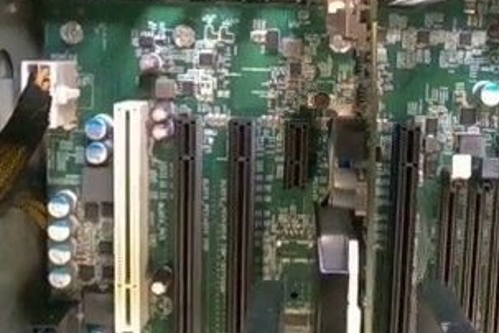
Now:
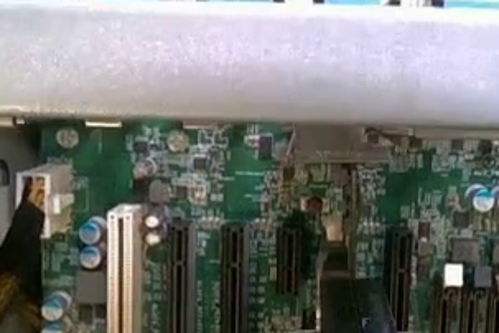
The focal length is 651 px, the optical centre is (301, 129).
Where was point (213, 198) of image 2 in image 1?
[219, 95]
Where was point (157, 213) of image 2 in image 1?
[163, 108]
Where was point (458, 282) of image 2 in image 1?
[465, 174]
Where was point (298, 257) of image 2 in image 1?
[306, 152]
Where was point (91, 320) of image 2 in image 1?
[97, 219]
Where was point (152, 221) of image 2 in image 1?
[158, 114]
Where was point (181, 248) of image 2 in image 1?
[188, 142]
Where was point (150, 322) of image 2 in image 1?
[157, 221]
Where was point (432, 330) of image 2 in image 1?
[438, 227]
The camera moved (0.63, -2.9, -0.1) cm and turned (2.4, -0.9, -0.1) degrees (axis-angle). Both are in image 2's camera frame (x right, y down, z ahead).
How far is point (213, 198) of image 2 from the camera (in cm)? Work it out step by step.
Match in image 1: (219, 95)
Lens distortion: small
Without the rotation = (219, 95) rotated by (-2.4, 0.9, 0.1) degrees = (230, 122)
Shift in y = 122 − 198 = -76 px
Pixels from centre = 122 − 129 = -7 px
Depth = (focal length × move down − pixels from centre × move ahead) ÷ shift = (651 × (-2.9) − (-7) × (-0.1)) ÷ (-76) = (-1887.9 − 0.7) ÷ (-76) = -1888.6 ÷ (-76) = 24.8 cm
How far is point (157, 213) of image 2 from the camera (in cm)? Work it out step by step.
Match in image 1: (163, 108)
Lens distortion: small
Without the rotation = (163, 108) rotated by (-2.4, 0.9, 0.1) degrees = (174, 135)
Shift in y = 135 − 213 = -78 px
Pixels from centre = 135 − 129 = 6 px
Depth = (focal length × move down − pixels from centre × move ahead) ÷ shift = (651 × (-2.9) − 6 × (-0.1)) ÷ (-78) = (-1887.9 − (-0.6)) ÷ (-78) = -1887.3 ÷ (-78) = 24.2 cm
